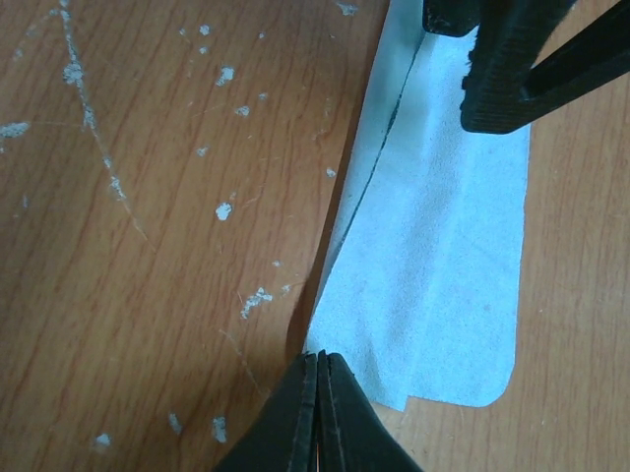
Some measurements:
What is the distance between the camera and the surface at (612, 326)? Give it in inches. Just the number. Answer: 5.2
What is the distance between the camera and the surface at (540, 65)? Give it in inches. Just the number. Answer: 3.4
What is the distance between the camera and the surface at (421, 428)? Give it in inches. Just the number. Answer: 4.3
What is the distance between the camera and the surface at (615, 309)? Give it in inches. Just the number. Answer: 5.3
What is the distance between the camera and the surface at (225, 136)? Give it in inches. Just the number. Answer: 4.3
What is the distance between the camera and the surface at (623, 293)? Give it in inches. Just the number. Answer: 5.4
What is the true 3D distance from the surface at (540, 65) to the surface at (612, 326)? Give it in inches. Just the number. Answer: 3.9
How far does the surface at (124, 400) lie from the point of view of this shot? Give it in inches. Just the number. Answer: 3.7
